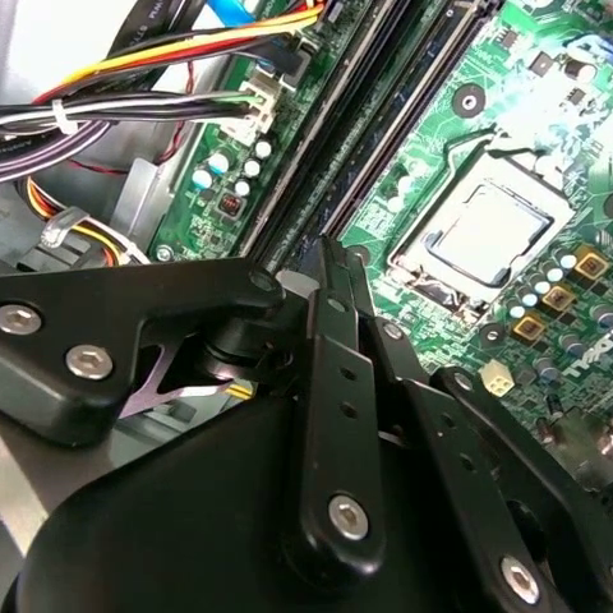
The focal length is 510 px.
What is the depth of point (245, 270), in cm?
11.6
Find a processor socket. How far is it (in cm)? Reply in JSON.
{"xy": [496, 216], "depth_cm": 20.0}
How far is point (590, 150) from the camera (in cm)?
18.8
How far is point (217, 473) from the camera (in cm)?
7.0
